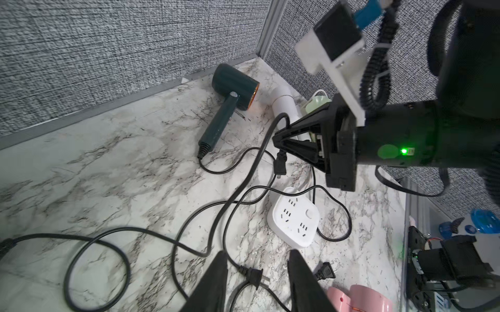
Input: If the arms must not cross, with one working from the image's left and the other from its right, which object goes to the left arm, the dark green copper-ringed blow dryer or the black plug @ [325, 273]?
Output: The dark green copper-ringed blow dryer
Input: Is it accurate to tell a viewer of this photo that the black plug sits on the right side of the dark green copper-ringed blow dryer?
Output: Yes
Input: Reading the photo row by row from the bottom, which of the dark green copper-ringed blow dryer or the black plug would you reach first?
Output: The black plug
